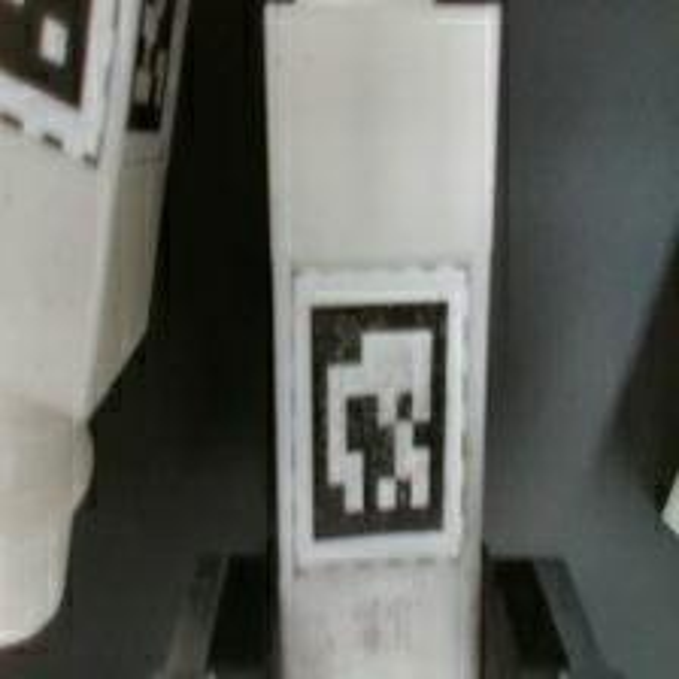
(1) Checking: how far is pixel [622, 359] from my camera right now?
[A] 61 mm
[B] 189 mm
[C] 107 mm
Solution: [C]
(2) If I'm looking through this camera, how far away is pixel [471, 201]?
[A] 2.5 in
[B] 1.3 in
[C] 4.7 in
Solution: [A]
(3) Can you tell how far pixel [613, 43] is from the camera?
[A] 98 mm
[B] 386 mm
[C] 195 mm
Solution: [A]
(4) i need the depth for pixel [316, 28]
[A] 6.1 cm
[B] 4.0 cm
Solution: [A]
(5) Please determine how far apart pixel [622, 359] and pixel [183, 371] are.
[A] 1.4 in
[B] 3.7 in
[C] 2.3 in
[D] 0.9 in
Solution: [B]
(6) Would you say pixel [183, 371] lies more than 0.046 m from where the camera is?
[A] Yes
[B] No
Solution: [A]
